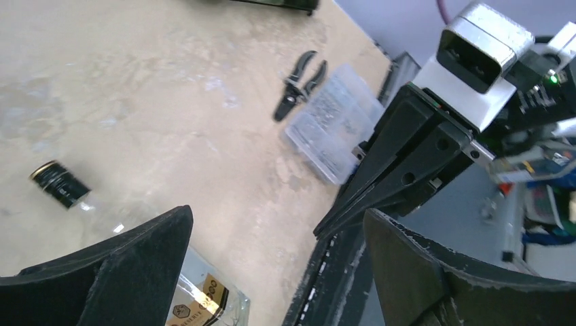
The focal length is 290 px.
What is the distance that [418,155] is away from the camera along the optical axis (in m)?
0.203

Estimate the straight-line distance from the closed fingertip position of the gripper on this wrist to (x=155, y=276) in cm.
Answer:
6.2

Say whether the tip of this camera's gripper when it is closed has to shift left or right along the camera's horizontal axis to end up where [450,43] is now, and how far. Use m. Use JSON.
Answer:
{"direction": "right", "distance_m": 0.104}

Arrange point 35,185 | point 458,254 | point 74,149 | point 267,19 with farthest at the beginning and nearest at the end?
point 267,19, point 74,149, point 35,185, point 458,254

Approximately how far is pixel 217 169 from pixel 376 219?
34.2cm

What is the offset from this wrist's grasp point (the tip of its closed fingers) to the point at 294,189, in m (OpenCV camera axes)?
(0.012, 0.017, 0.347)

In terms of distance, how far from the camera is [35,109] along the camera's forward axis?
1.106 ft

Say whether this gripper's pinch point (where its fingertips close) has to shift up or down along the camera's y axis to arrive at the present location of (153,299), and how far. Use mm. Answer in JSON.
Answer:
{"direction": "down", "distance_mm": 25}

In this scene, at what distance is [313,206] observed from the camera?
508 mm

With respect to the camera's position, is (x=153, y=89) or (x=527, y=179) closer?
(x=153, y=89)

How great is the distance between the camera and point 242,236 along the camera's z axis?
435mm

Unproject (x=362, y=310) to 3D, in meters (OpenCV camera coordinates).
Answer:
(0.123, 0.255, 0.508)

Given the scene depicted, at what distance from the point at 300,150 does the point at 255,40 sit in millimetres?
209

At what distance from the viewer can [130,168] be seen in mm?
376

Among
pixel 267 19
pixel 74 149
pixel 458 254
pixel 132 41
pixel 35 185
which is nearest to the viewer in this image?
pixel 458 254

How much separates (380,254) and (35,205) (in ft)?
1.241

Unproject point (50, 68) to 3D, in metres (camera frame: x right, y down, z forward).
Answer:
(-0.293, -0.116, 0.352)

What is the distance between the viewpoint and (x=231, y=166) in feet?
1.465

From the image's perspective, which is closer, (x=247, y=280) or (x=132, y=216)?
(x=132, y=216)

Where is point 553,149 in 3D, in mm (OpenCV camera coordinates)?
(656, -36, 725)

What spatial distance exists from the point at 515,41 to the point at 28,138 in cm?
45.6

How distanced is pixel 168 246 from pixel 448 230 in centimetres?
69.9

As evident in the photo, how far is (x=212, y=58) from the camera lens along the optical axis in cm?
46.3

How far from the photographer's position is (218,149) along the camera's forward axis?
1.446 feet

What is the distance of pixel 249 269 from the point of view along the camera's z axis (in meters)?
0.430

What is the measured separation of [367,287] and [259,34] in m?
0.489
